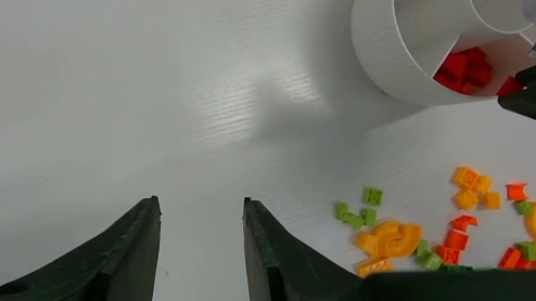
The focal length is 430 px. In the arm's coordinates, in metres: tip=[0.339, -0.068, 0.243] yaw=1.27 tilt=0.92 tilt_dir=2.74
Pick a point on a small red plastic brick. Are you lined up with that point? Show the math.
Small red plastic brick: pixel (464, 220)
Spot straight below the gripper: (177, 187)
Gap right in the image: about 0.279 m
Gap up in the image: about -0.037 m
Image right, in the arm's axes = (cos(yaw), sin(yaw)) = (cos(1.27), sin(1.27)) = (0.296, 0.955)
Image up, in the arm's axes = (-sin(yaw), cos(yaw)) = (-0.955, 0.296)
Move = gap right * image right + gap up * image up = 0.279 * (0.296, 0.955) + (-0.037) * (-0.955, 0.296) = (0.118, 0.255) m
Target = tip + move = (0.339, -0.068) + (0.118, 0.255) = (0.457, 0.187) m
Length of the move = sqrt(0.118^2 + 0.255^2) = 0.281 m
Lined up (within 0.02 m)? 0.281 >= 0.02, so no
